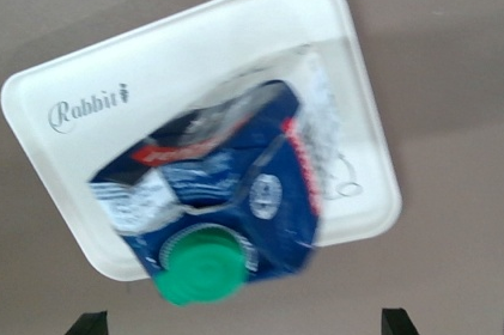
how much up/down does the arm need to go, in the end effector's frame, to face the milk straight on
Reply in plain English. Go 0.046 meters up.
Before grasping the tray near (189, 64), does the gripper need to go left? yep
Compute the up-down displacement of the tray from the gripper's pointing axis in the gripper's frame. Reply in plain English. Moving 0.102 meters up aligns it.
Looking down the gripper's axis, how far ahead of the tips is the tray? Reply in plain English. Roughly 0.204 meters.
